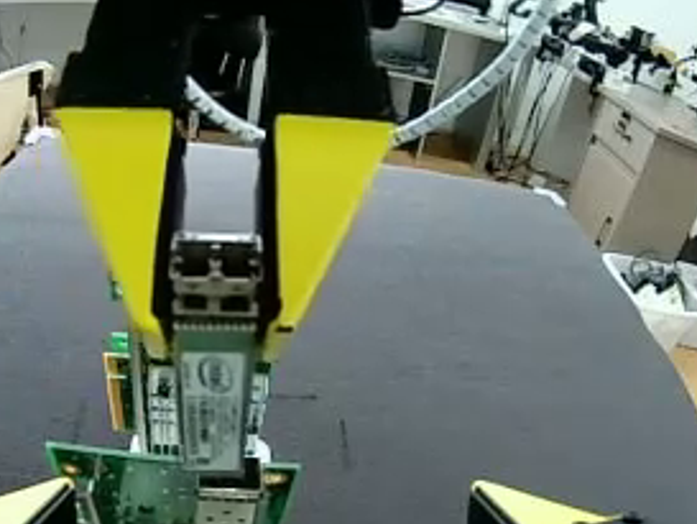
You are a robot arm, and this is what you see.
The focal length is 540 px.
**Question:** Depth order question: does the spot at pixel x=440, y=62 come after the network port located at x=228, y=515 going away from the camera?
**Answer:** Yep.

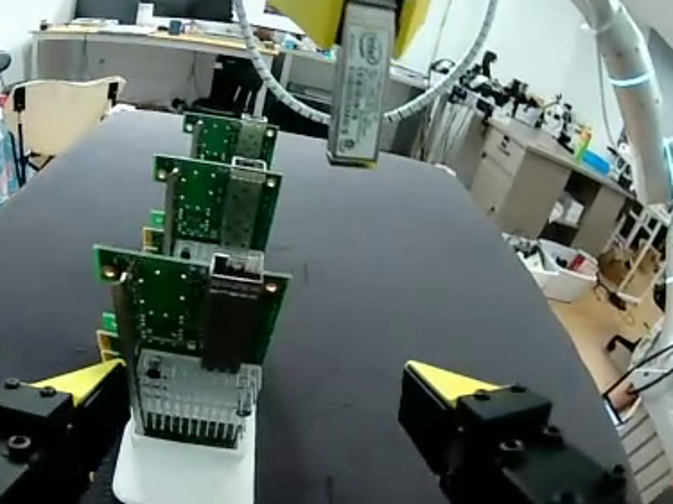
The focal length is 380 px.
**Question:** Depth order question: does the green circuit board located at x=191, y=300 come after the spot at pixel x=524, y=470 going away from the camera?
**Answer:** Yep.

